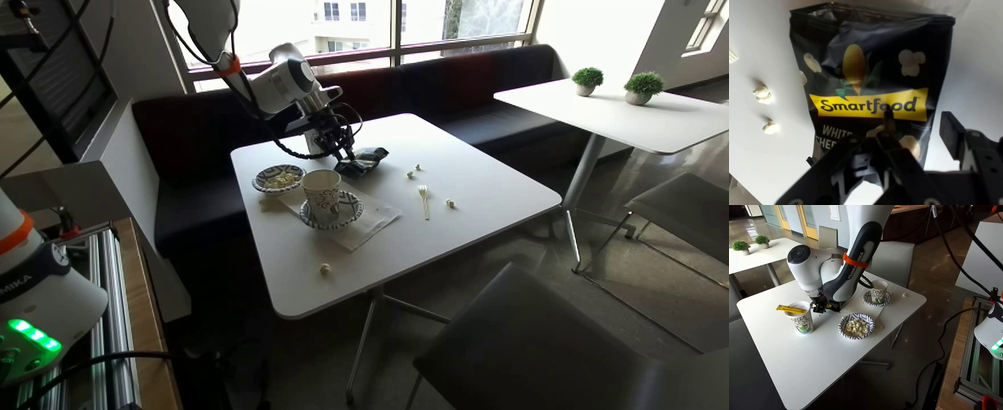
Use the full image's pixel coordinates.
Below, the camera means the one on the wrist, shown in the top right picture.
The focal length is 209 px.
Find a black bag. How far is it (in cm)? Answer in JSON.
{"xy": [865, 65], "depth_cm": 14.1}
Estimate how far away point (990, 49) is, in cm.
14.1
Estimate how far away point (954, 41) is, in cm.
14.8
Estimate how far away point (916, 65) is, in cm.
13.6
